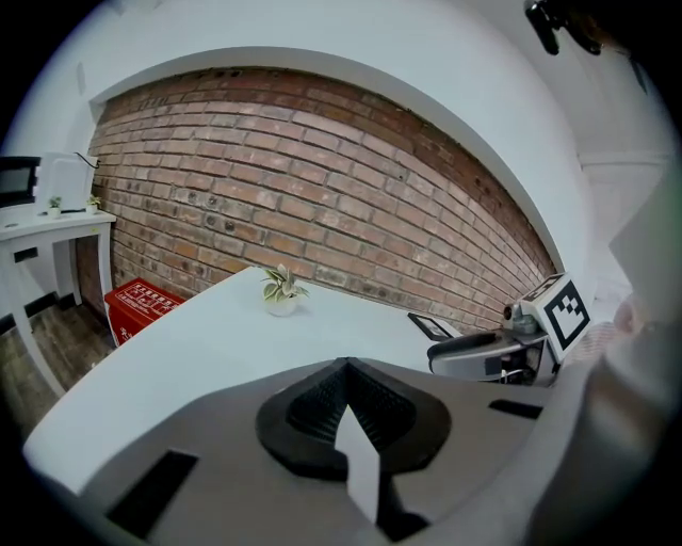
**Question:** depth of the spot at pixel (419, 160)
Options: 30.3 cm | 19.9 cm | 70.7 cm | 46.3 cm
**Answer:** 46.3 cm

**Question:** depth of the spot at pixel (387, 307)
Options: 23.5 cm | 36.1 cm | 84.9 cm | 55.4 cm
**Answer:** 55.4 cm

**Question:** depth of the spot at pixel (209, 277)
Options: 90.3 cm | 46.6 cm
**Answer:** 46.6 cm

